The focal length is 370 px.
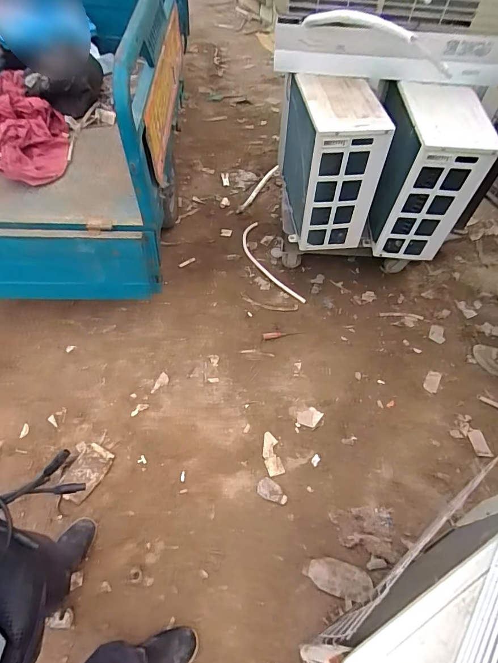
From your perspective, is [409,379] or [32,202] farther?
[409,379]

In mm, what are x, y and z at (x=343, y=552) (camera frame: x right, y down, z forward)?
(307, 721, 1215)

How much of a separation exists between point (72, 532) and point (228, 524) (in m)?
0.50

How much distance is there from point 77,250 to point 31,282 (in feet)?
0.82

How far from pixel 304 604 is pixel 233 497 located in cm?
37.6

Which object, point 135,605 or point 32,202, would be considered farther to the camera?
point 32,202

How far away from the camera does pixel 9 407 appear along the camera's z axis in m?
1.51

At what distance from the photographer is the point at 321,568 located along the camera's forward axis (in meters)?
1.18

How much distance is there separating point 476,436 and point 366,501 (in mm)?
556

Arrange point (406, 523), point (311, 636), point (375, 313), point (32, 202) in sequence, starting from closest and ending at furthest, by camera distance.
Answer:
point (311, 636), point (406, 523), point (32, 202), point (375, 313)

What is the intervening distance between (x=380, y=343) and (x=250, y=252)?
85.1 centimetres

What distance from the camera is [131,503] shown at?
128.8cm

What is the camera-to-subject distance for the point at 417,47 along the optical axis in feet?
4.12

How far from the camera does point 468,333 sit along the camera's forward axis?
1793 mm

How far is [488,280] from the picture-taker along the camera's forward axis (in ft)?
6.58

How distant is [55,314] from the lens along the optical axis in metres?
1.77

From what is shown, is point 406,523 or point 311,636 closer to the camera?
point 311,636

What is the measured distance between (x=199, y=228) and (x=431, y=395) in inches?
60.04

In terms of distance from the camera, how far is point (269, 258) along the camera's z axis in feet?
6.73

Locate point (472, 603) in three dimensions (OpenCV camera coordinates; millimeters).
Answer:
(424, 515, 707)

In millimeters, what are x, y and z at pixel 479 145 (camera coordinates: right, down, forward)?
(748, -605, 1212)

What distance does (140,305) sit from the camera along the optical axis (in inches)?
71.98

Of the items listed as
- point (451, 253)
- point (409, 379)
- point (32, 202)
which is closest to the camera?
point (32, 202)
